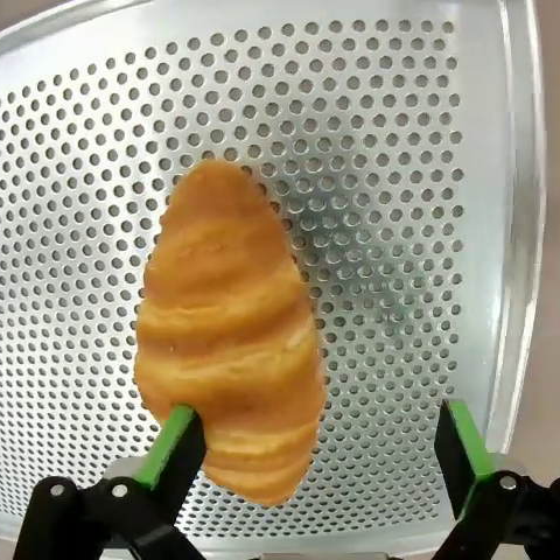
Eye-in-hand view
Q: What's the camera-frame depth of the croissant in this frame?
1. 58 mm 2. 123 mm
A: 2. 123 mm
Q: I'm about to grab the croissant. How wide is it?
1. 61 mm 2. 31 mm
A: 1. 61 mm
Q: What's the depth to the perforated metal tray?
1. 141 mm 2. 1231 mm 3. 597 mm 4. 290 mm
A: 1. 141 mm
